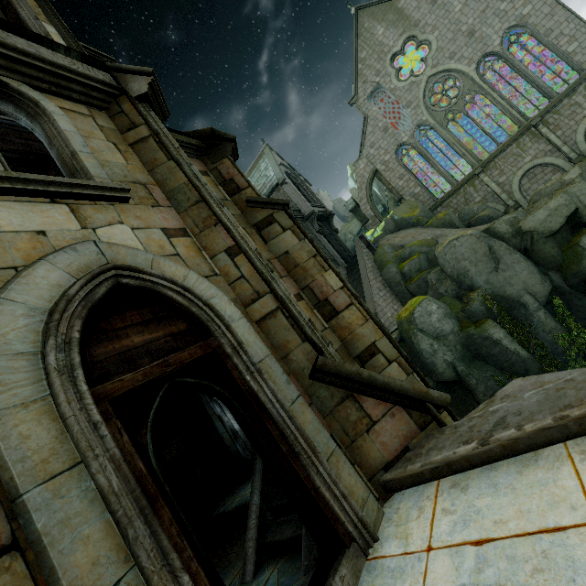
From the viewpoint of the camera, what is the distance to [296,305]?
14.4 feet

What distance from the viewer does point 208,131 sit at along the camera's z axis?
6855 mm

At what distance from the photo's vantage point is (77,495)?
6.33ft

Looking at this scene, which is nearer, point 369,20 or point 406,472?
point 406,472

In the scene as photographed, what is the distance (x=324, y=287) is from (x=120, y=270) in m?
4.09

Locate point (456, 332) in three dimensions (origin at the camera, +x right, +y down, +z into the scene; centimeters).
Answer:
(787, 192, 1411)

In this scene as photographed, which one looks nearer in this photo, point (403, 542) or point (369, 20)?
point (403, 542)

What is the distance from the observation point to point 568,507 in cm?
213

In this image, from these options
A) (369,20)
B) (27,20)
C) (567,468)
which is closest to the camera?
(567,468)

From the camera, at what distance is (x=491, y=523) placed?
2426mm

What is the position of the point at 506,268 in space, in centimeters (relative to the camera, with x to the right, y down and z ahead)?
(1061, -120, 1455)

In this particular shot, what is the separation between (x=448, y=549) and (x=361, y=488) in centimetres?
109

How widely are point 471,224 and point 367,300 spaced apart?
43.8 feet

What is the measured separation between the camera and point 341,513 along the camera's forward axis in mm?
3088

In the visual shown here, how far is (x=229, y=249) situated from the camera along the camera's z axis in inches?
173

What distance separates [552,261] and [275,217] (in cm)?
1508

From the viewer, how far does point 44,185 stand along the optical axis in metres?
3.17

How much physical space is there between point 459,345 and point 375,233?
56.3 ft

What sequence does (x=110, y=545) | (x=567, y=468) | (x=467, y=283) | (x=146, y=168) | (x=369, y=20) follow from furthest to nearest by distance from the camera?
(x=369, y=20) → (x=467, y=283) → (x=146, y=168) → (x=567, y=468) → (x=110, y=545)

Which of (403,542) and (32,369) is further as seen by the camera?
(403,542)

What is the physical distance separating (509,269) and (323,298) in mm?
13036

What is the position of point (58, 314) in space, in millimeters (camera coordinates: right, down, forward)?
(-1971, 181, 2459)

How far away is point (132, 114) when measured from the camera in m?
4.99
